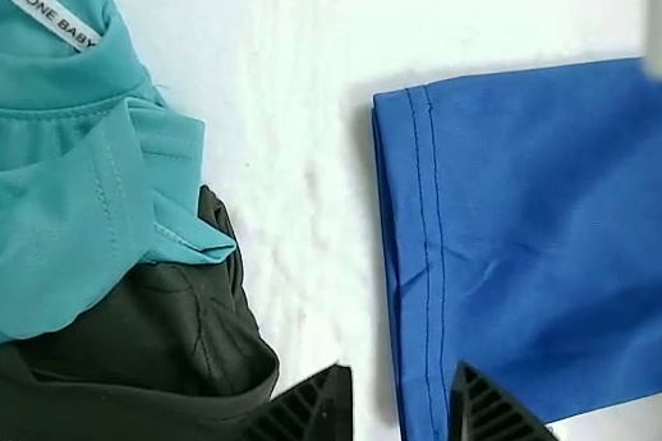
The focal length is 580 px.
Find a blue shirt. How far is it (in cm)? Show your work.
Location: (570, 239)
Edges: (574, 65), (608, 405)
Size in pixels = √((608 − 574)² + (405 − 65)²) = 342 px
Real size ≈ 14.0 cm
Distance = focal length × real size ÷ size in pixels = 580 × 14.0 ÷ 342 = 23.7 cm
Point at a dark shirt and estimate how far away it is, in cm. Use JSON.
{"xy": [136, 368], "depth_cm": 23.3}
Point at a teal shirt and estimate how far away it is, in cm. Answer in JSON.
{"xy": [58, 189], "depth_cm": 18.5}
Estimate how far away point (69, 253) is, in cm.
18.9
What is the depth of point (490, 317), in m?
0.25
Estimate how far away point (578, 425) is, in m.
0.27
